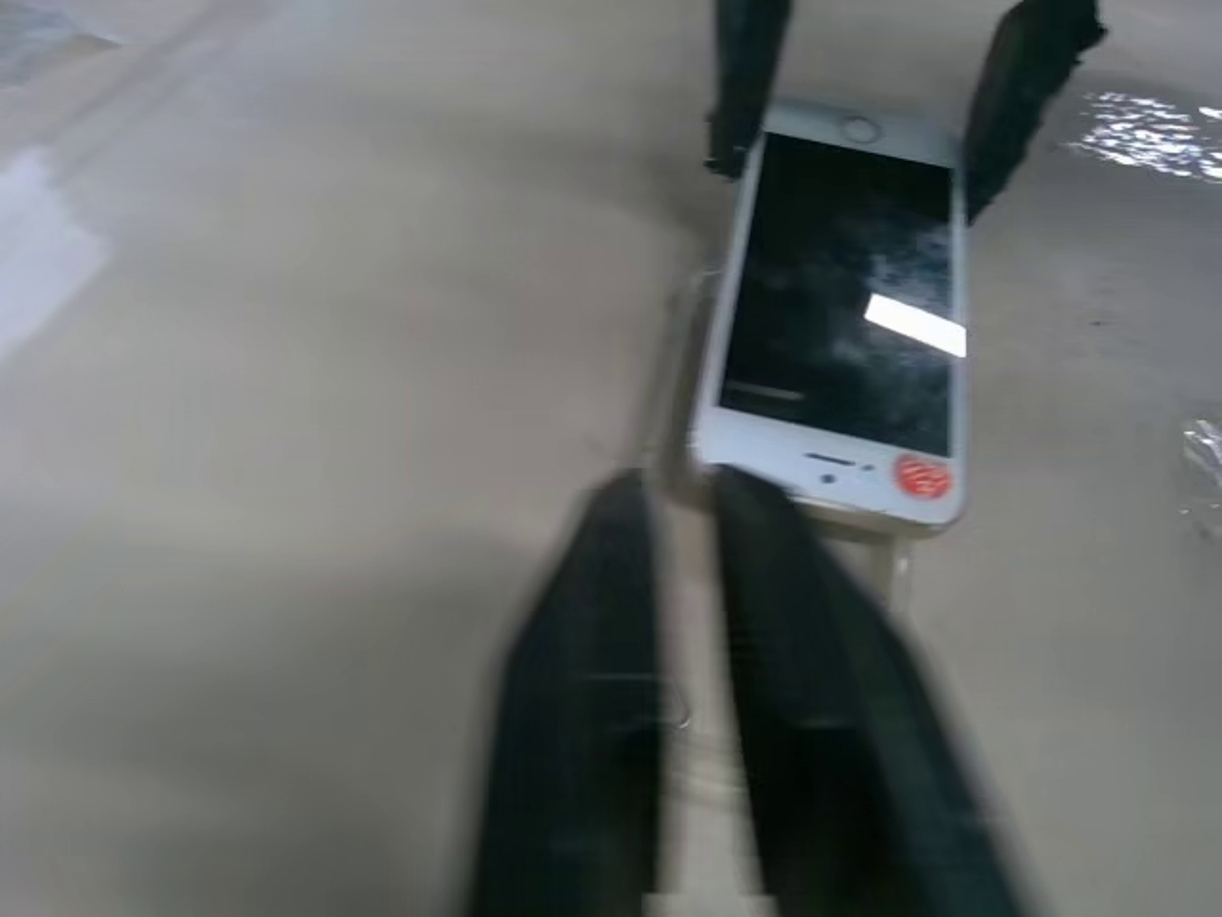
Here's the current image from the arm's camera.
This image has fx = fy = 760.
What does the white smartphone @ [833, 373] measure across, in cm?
Close to 5.6 centimeters.

